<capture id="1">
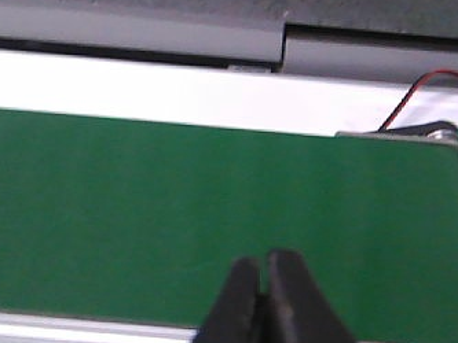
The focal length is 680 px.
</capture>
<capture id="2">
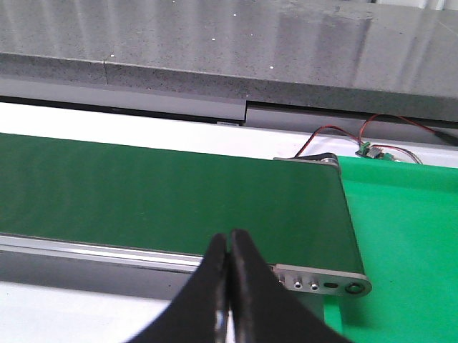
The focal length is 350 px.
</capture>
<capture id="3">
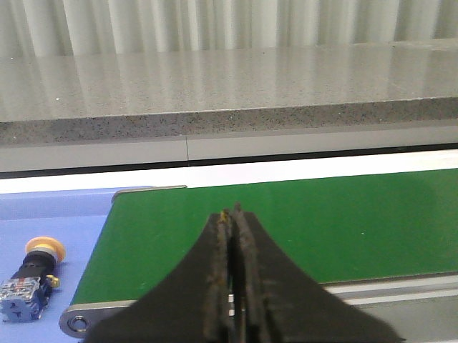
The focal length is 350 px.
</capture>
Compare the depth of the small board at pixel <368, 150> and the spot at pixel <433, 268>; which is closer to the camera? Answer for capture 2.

the spot at pixel <433, 268>

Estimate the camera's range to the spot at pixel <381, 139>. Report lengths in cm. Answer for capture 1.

40.7 centimeters

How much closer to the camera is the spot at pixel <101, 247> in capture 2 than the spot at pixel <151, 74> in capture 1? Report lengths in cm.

27.7 centimeters

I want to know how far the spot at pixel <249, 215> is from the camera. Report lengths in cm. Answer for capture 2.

34.3 centimeters

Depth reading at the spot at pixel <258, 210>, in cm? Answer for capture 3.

33.9 centimeters

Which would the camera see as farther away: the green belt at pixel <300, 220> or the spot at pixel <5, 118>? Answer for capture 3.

the spot at pixel <5, 118>

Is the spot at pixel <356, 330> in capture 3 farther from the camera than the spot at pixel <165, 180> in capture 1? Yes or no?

no

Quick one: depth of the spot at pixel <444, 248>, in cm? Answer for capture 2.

40.6 centimeters

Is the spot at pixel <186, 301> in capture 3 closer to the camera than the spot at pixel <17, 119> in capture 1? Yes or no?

yes

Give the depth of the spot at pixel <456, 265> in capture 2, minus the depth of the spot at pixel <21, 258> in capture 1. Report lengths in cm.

6.1 centimeters

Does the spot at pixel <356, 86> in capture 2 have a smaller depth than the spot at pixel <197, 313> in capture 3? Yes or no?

no

